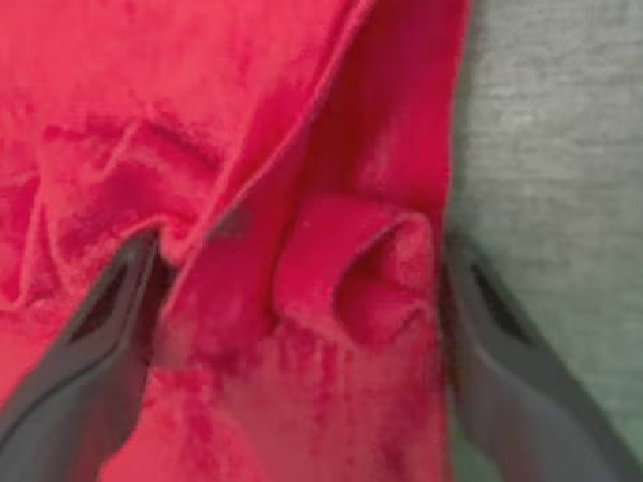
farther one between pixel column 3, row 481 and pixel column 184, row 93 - Pixel column 184, row 93.
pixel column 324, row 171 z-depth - 9.6 cm.
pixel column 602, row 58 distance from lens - 8.6 cm.
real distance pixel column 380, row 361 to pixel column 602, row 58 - 5.0 cm.
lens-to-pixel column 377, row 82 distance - 9.2 cm.
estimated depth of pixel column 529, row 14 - 8.8 cm.
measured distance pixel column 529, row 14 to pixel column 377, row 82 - 2.2 cm.
